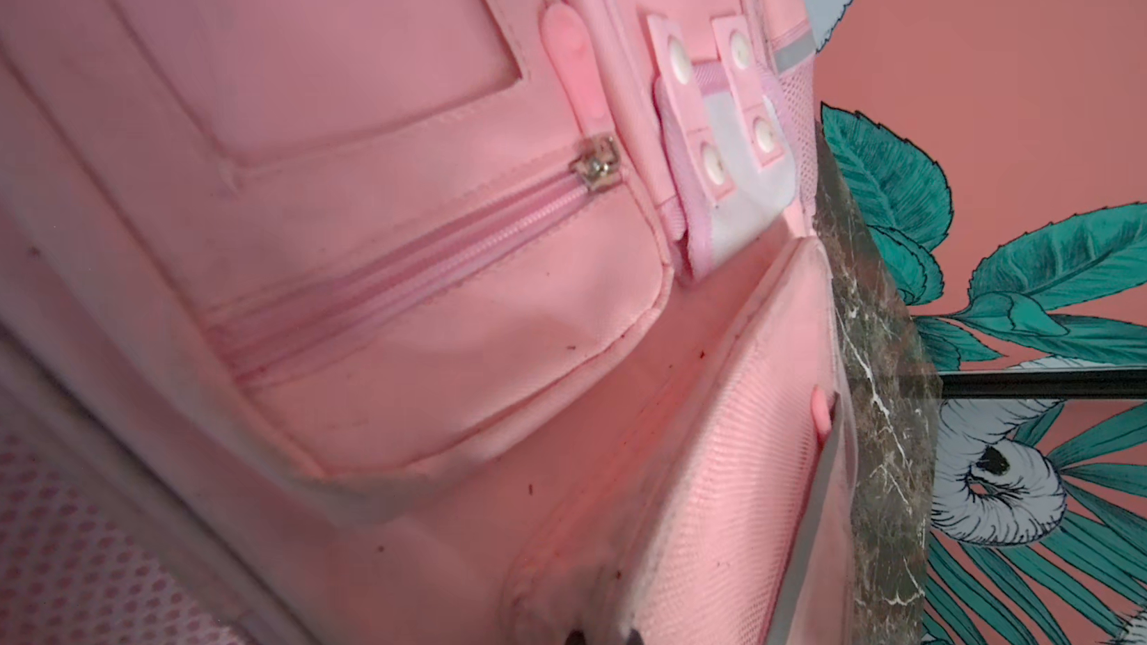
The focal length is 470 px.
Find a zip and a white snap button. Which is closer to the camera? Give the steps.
Zip: at (331, 313), depth ≈ 8.3 cm
White snap button: at (679, 56), depth ≈ 16.2 cm
Depths: 8.3 < 16.2
Closer: zip
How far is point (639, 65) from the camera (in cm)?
14.5
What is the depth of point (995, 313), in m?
0.618
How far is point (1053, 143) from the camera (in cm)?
41.2
